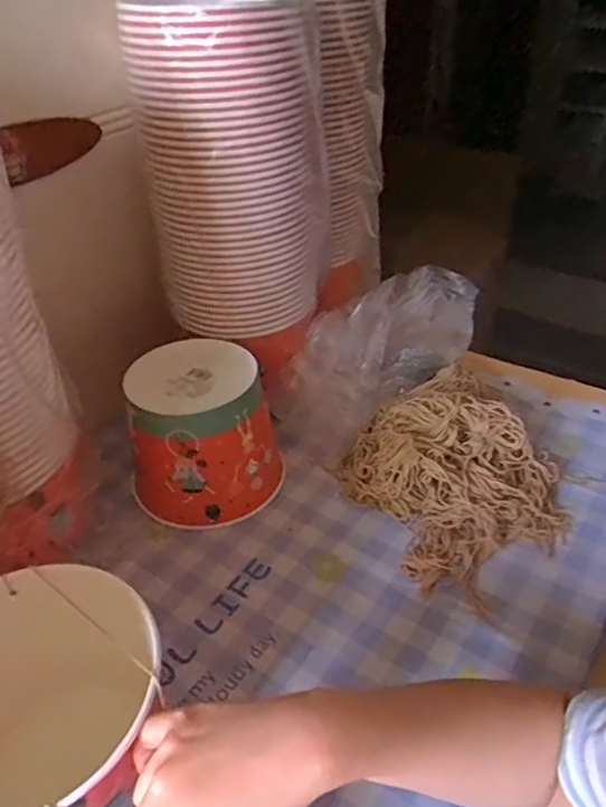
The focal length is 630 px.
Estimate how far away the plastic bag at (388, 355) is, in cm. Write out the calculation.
Endpoints: (282, 436), (464, 276)
Physical size ≈ 29.3 cm
Size in the image = sqrt((464 - 282)^2 + (436 - 276)^2) = 242 px
Depth = focal length * physical size / size in the image = 630 * 29.3 / 242 = 76.3 cm
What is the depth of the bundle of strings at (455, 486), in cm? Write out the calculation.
Endpoints: (423, 383), (553, 553)
Physical size ≈ 21.5 cm
Size in the image = sqrt((553 - 423)^2 + (553 - 383)^2) = 214 px
Depth = focal length * physical size / size in the image = 630 * 21.5 / 214 = 63.3 cm
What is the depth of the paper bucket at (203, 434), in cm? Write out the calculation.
Endpoints: (203, 338), (203, 528)
Physical size ≈ 19.6 cm
Size in the image = 528 - 338 = 190 px
Depth = focal length * physical size / size in the image = 630 * 19.6 / 190 = 65.0 cm
